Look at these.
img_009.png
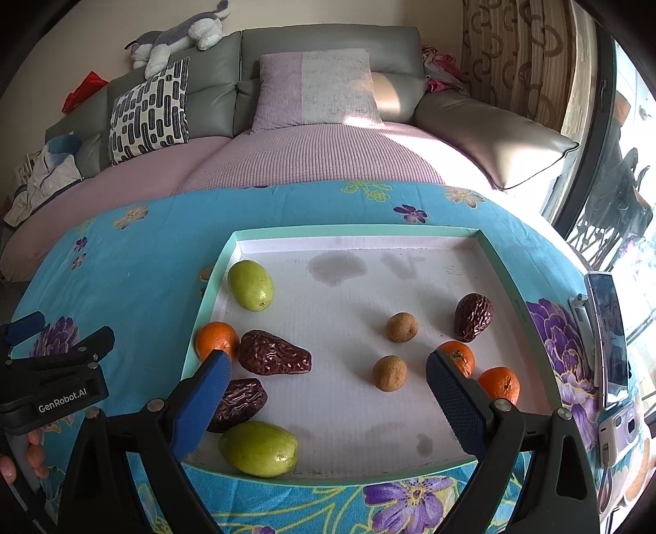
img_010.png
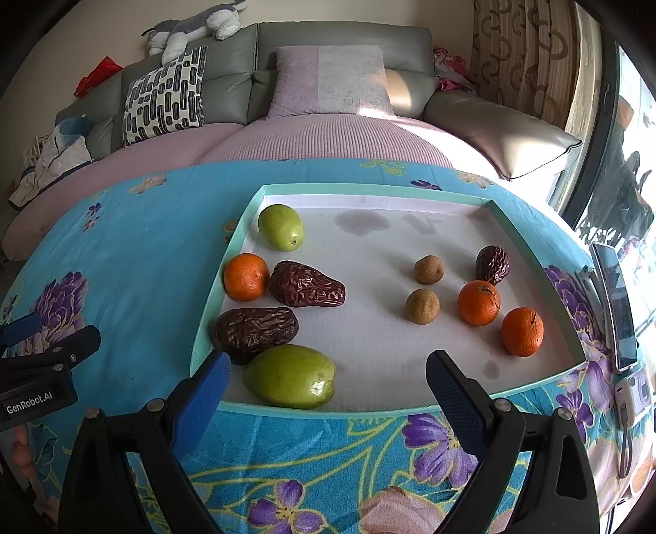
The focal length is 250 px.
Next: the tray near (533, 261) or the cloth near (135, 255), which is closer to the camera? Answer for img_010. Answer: tray
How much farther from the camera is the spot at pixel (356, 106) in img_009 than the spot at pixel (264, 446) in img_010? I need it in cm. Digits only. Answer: 50.3
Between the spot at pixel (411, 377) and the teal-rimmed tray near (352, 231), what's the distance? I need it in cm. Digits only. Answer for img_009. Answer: 16.1
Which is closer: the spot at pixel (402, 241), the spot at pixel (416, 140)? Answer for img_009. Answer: spot at pixel (402, 241)
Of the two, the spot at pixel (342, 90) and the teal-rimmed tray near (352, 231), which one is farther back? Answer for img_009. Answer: spot at pixel (342, 90)
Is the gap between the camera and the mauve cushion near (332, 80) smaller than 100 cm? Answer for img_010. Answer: Yes.
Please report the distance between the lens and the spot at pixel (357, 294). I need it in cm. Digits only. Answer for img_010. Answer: 19.8
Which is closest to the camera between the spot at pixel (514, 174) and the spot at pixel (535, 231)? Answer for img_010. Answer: spot at pixel (535, 231)
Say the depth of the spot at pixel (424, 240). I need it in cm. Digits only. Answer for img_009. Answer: 27.4
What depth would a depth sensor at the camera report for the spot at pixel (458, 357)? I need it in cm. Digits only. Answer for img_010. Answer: 16.0
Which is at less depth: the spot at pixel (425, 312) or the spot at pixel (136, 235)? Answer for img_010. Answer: spot at pixel (425, 312)
